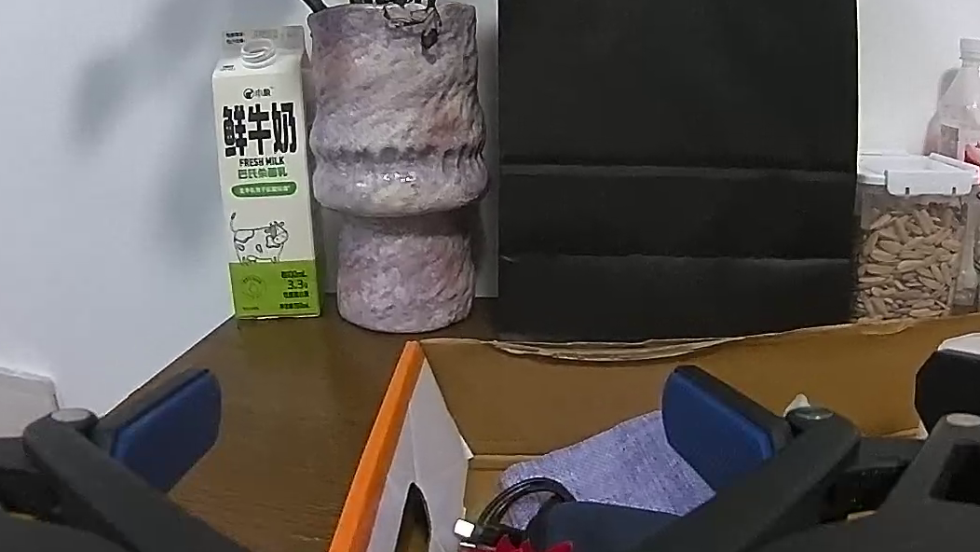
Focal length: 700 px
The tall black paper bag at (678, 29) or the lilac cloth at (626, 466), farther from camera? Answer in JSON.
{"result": "tall black paper bag"}
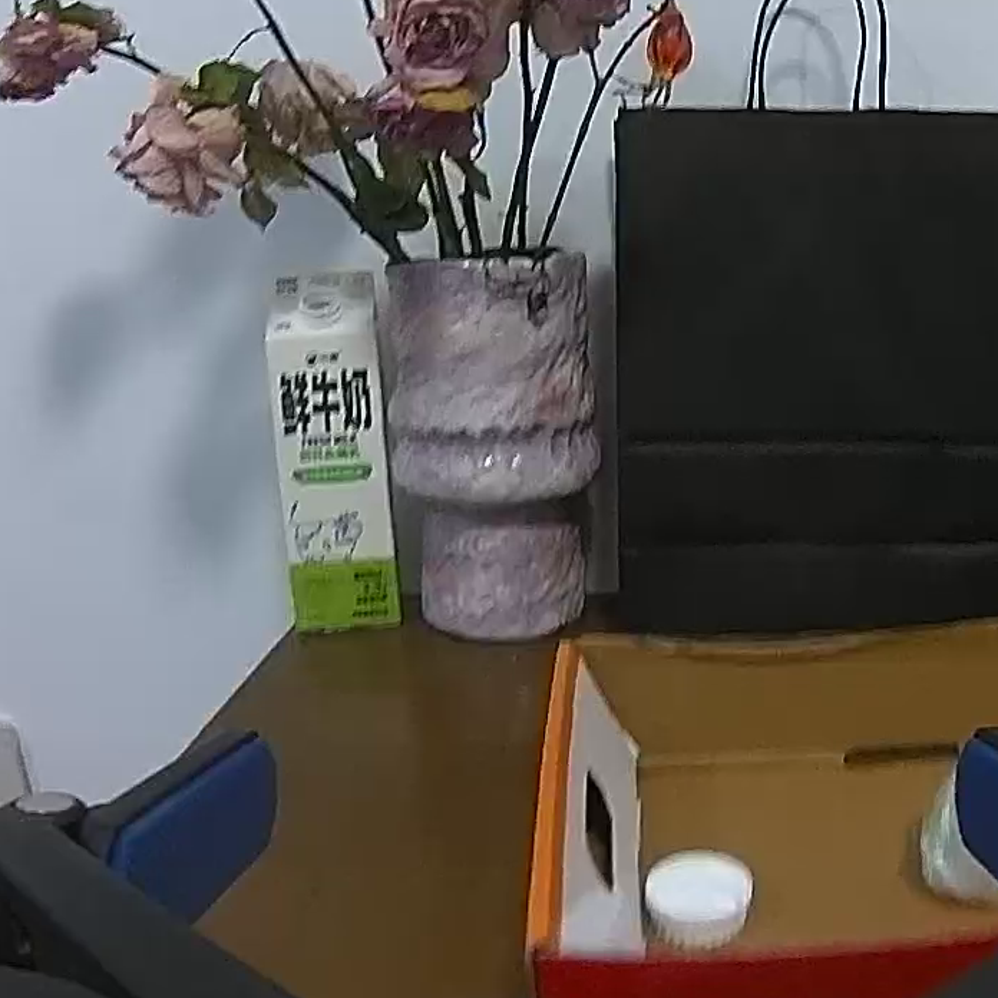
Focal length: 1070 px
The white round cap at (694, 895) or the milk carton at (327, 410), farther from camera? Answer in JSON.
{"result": "milk carton"}
